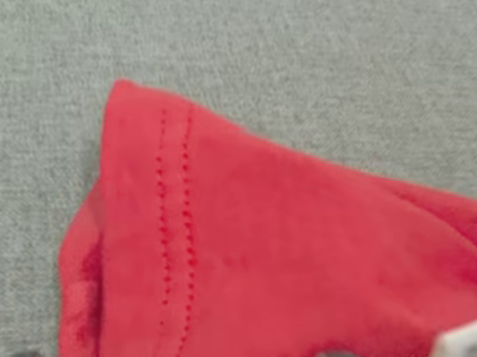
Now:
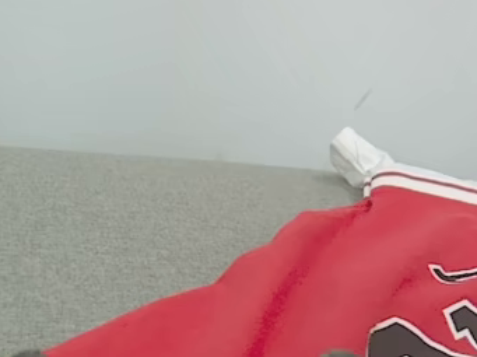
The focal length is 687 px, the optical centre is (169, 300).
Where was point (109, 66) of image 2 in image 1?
out of view
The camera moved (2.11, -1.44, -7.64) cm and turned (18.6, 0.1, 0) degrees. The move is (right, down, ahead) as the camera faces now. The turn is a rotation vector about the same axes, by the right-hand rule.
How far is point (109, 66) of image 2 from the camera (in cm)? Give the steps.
Match in image 1: out of view, so can't triangulate
Depth by eye ≈ 52.6 cm
